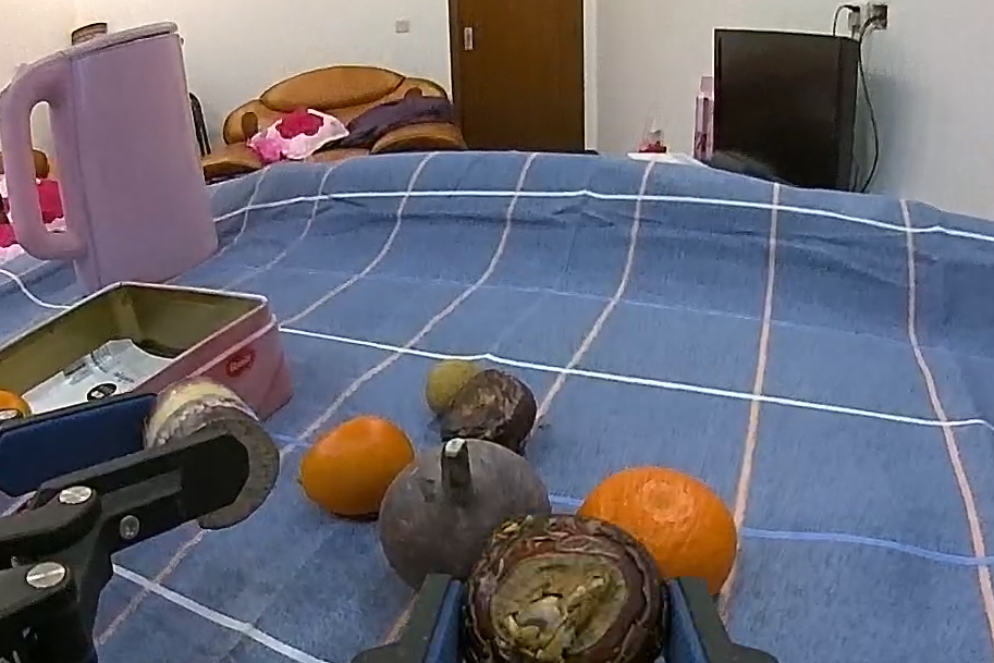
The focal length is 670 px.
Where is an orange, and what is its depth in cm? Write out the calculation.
Position in the image: (687, 527)
Edge pixels: (611, 476), (731, 567)
Apparent size = sqrt((731 - 611)^2 + (567 - 476)^2) = 151 px
Physical size: about 4.3 cm
Distance from the camera = focal length * physical size / apparent size = 670 * 4.3 / 151 = 19.1 cm
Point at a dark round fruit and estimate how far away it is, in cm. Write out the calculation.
Position in the image: (565, 605)
Edge pixels: (464, 617), (664, 617)
Apparent size = 664 - 464 = 200 px
Physical size: about 3.4 cm
Distance from the camera = focal length * physical size / apparent size = 670 * 3.4 / 200 = 11.4 cm
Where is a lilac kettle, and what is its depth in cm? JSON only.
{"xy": [136, 203], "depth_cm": 43.6}
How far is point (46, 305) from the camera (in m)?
0.44
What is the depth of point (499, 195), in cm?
45.0
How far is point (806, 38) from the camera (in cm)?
141.3
